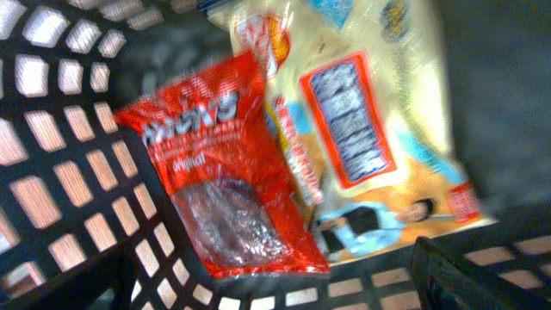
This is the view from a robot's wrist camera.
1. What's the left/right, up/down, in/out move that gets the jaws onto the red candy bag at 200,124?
49 millimetres to the left / 10 millimetres up / 103 millimetres forward.
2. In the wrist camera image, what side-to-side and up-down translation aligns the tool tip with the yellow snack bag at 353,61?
47 millimetres to the right / 49 millimetres up.
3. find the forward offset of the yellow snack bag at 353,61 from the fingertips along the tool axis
104 millimetres.
